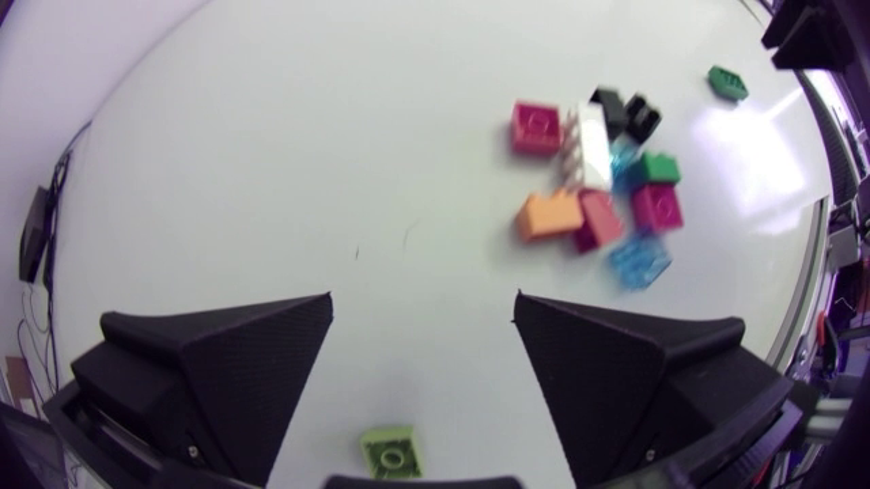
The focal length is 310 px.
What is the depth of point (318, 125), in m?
0.23
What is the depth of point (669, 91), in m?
0.21
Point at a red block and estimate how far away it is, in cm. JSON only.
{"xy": [536, 131], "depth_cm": 18.6}
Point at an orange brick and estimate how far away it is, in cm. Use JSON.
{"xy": [551, 216], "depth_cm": 16.0}
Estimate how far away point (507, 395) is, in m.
0.16
